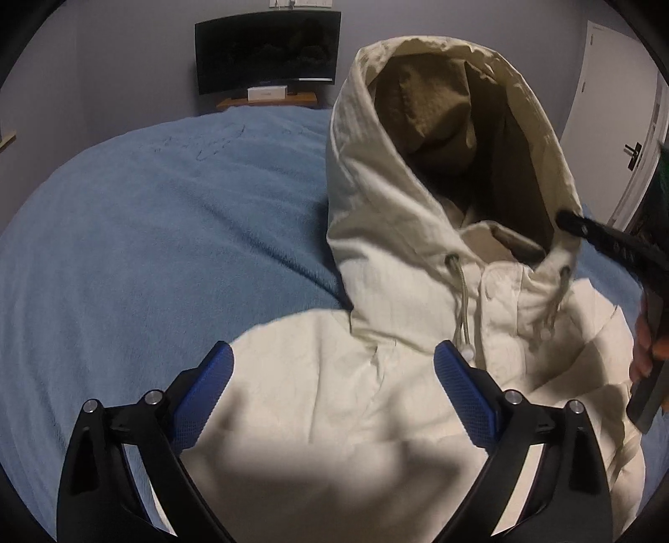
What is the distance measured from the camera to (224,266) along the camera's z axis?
22.6 centimetres

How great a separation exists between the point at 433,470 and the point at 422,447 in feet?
0.063

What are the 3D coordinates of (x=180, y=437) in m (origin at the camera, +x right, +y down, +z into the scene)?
(-0.047, 0.050, 0.058)

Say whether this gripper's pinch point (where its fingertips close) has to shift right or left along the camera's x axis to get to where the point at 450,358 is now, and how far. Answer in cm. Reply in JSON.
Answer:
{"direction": "right", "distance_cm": 4.7}

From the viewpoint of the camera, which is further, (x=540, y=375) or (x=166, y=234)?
(x=166, y=234)

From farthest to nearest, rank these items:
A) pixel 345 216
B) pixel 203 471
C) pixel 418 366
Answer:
pixel 345 216, pixel 418 366, pixel 203 471

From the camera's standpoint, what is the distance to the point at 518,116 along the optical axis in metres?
0.170

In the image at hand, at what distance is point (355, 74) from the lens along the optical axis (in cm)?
14.1

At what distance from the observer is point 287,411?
14.3 cm

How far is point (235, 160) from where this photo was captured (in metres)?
0.352

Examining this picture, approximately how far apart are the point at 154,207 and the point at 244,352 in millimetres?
252

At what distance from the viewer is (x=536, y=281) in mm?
173

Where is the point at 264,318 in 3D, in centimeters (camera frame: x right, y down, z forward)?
(-5.5, 3.3, 19.8)

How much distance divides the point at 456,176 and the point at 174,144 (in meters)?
0.507

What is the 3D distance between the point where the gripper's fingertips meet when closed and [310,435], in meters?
0.064

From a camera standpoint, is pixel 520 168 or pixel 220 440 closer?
pixel 220 440

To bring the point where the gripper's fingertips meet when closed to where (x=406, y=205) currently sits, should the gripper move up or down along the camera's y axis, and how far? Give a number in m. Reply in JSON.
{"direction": "up", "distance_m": 0.083}

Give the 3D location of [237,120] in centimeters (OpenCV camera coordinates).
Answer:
(-22.0, -35.7, 48.4)

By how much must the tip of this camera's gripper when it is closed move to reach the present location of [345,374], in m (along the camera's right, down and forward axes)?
(0.008, 0.028, 0.027)

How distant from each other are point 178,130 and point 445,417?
0.699 metres

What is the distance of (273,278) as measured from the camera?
224 mm

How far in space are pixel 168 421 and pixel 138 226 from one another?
0.957 feet

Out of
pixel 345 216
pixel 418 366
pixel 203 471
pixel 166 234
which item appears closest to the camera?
pixel 203 471

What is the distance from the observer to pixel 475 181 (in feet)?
0.854

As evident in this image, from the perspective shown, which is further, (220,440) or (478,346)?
(478,346)

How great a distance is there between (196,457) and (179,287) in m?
0.147

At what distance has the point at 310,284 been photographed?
224 millimetres
